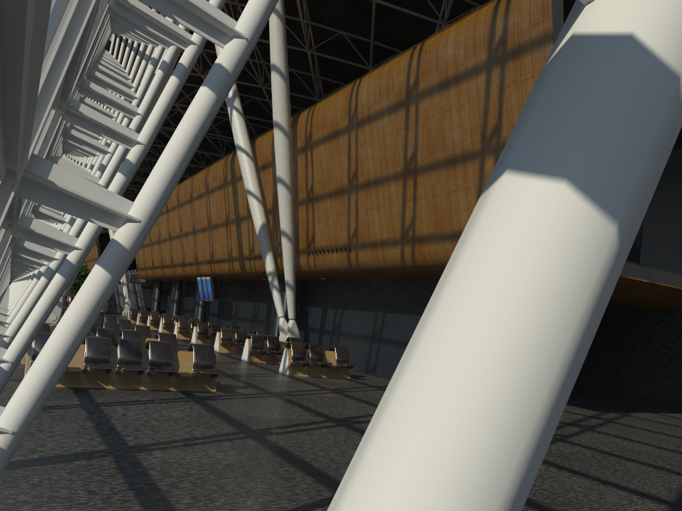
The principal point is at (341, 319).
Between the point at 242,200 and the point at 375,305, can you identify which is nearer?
the point at 375,305

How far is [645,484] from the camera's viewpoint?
7340 millimetres

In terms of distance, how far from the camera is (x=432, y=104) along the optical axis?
512 inches

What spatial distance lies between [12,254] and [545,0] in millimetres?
9776

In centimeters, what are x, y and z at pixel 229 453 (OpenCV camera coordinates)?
(-126, 152, 664)

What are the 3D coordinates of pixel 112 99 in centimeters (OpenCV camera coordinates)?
(-301, -290, 775)

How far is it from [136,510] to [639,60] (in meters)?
4.79

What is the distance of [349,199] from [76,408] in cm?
1041

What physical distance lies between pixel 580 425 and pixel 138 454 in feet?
29.9

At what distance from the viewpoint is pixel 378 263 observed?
16.0 metres

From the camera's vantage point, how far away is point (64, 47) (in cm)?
271

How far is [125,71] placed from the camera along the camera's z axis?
1796cm

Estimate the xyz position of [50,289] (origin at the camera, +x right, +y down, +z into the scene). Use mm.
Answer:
(-2532, -263, 5126)

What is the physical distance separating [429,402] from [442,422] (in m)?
0.02

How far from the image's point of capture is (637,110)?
0.48 m

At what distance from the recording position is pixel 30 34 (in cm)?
106

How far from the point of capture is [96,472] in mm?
5430

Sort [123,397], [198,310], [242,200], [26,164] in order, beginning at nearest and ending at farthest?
[26,164], [123,397], [242,200], [198,310]

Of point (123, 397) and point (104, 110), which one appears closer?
point (123, 397)

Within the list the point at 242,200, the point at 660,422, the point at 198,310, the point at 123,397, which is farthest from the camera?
the point at 198,310

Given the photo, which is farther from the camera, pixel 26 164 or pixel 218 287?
pixel 218 287

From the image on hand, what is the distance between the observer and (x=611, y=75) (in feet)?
1.57

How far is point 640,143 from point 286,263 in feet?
64.3
